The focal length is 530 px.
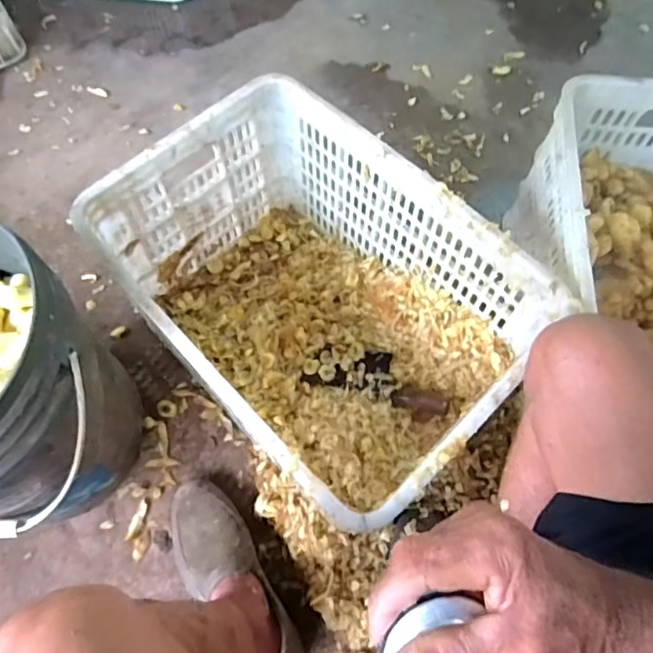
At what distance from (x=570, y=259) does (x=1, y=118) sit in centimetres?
113.9

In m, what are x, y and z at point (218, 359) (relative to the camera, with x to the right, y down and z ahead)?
(-0.169, 0.051, 0.824)

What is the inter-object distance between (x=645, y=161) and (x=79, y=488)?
96.7cm

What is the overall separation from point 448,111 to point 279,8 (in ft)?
1.702

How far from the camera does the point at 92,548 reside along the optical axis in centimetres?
74.4

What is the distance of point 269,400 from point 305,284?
207 mm

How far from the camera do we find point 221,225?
87.8 centimetres

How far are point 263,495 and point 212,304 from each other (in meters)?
0.317

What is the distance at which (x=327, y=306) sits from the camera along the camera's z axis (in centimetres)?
83.5

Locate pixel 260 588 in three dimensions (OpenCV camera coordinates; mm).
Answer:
(-80, 319, 643)

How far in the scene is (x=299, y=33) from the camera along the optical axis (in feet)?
3.988

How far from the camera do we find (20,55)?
117.8 centimetres

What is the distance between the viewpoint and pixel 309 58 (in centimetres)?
117.0

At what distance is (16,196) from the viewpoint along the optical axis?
1011mm

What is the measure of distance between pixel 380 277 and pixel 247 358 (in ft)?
0.797

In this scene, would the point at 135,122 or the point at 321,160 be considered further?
the point at 135,122

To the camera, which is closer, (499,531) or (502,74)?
(499,531)

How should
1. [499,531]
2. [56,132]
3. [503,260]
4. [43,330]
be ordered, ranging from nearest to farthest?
[499,531] < [43,330] < [503,260] < [56,132]

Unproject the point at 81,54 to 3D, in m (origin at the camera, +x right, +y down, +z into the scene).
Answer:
(-0.552, -0.612, 1.182)

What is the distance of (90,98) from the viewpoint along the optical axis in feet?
3.682

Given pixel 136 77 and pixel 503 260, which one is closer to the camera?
pixel 503 260

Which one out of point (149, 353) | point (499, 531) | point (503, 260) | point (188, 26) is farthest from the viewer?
point (188, 26)

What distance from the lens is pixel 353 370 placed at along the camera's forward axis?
2.511 ft
